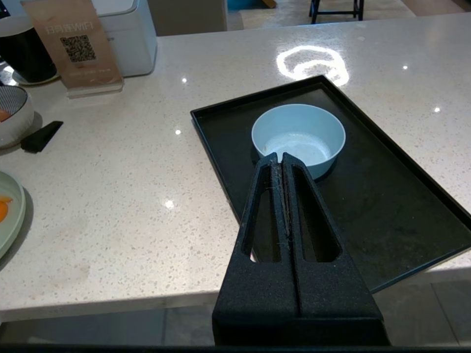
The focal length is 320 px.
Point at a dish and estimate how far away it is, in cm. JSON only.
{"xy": [299, 137], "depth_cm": 47.0}
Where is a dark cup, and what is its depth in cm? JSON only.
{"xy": [22, 44], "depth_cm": 55.1}
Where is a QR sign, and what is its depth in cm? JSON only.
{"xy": [78, 44], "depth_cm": 52.7}
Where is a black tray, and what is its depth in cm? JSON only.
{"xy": [394, 206], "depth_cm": 38.7}
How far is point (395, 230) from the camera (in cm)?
36.5
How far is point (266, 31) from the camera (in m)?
0.725
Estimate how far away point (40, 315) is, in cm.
34.6
